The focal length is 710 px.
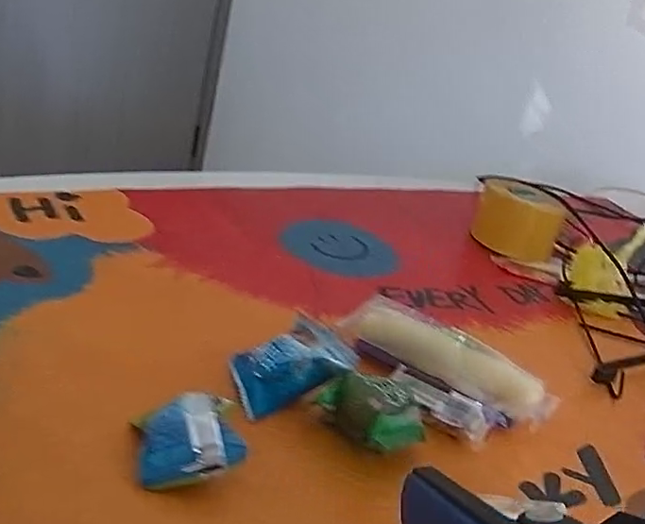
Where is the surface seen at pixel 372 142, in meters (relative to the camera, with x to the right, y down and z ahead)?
(0.108, -0.250, 1.461)

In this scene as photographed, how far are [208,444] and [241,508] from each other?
0.113 feet

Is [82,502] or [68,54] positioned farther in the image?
[68,54]

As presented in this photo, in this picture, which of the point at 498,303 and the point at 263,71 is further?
the point at 263,71

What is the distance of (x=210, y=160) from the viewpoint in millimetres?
2166

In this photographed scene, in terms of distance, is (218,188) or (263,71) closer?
(218,188)

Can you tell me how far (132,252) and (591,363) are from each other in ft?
1.108

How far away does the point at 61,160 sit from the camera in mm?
1987

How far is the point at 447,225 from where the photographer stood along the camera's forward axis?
0.649m

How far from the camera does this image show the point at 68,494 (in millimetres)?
270

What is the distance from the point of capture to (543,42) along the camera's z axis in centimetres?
106.1

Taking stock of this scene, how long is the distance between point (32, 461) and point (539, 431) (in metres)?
0.283

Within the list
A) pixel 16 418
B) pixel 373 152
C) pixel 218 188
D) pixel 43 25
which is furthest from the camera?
pixel 43 25

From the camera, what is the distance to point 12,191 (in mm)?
501

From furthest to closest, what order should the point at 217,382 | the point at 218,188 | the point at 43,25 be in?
the point at 43,25
the point at 218,188
the point at 217,382

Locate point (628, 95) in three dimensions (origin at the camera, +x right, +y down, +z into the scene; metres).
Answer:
(0.450, -0.241, 0.934)

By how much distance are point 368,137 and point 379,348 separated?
1120 mm

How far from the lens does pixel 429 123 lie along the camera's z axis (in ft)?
4.306

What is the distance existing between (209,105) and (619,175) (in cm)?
145.5

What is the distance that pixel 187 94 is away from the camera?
209.4 cm

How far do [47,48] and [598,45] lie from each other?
145.9 cm

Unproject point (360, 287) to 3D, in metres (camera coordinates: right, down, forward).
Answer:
(0.027, 0.018, 0.498)

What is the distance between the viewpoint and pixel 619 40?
93.7cm
